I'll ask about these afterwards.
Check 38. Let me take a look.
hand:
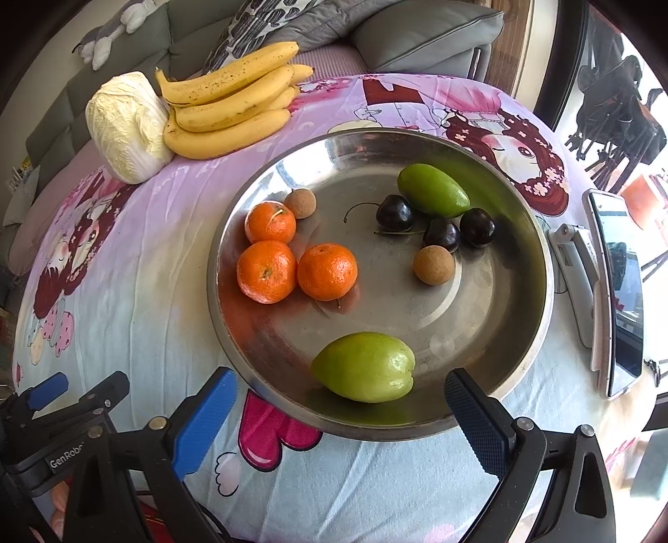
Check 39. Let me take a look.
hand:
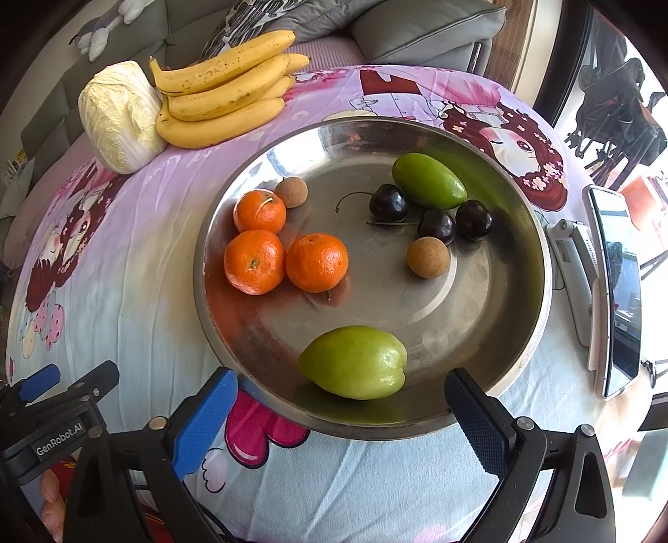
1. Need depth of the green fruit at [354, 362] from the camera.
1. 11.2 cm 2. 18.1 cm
1
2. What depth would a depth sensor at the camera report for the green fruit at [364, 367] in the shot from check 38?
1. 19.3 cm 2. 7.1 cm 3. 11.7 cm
3
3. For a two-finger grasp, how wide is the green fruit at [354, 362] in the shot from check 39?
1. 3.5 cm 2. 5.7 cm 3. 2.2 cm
1
